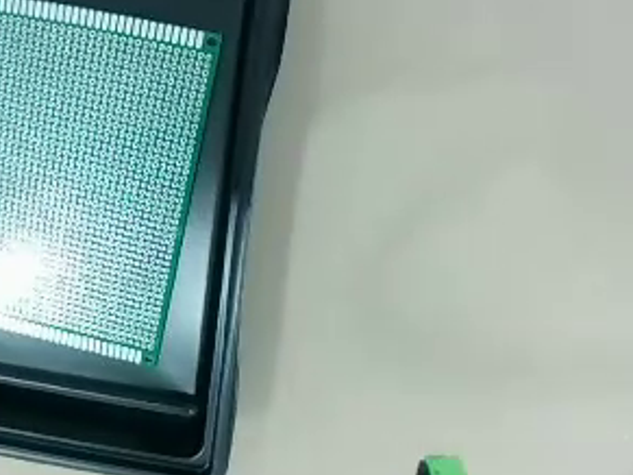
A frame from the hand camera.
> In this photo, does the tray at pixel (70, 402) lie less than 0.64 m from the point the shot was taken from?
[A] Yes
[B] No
[A] Yes
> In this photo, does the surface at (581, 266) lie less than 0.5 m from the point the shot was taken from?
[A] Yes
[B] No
[A] Yes
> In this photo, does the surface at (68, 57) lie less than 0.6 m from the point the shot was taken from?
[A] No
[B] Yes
[B] Yes
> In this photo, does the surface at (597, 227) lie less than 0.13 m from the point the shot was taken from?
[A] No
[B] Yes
[A] No
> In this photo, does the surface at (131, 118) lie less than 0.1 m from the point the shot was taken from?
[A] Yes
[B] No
[B] No
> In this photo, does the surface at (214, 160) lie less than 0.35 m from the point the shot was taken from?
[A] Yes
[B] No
[A] Yes
